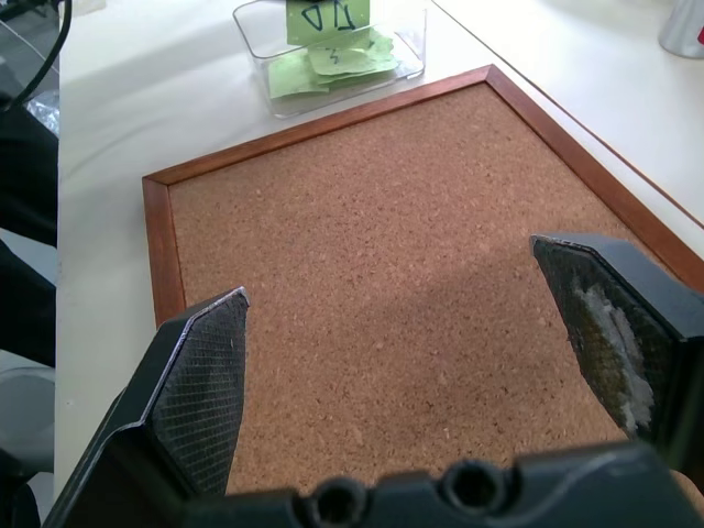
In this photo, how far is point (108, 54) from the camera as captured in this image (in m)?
0.442

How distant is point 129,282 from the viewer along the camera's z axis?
27.0 centimetres

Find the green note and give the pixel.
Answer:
(325, 17)

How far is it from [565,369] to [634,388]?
16.1 centimetres

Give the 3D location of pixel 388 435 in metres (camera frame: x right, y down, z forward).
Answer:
(0.019, 0.079, 0.201)

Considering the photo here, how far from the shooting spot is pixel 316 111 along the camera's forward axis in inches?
13.80

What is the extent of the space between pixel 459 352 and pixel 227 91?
30.5 cm

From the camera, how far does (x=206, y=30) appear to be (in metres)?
0.454

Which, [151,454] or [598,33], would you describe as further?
[598,33]

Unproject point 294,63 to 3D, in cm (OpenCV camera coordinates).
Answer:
(-4.6, -17.4, 37.2)

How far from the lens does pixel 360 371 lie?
0.723 ft

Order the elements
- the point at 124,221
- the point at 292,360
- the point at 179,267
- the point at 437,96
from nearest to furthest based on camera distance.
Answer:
the point at 292,360, the point at 179,267, the point at 124,221, the point at 437,96

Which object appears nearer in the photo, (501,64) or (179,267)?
(179,267)

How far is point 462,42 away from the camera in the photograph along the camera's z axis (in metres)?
0.396

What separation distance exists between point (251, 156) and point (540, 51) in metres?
0.273

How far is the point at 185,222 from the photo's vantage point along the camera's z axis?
28.8cm

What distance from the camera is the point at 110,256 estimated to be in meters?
0.283

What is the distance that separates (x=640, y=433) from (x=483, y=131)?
0.287 m
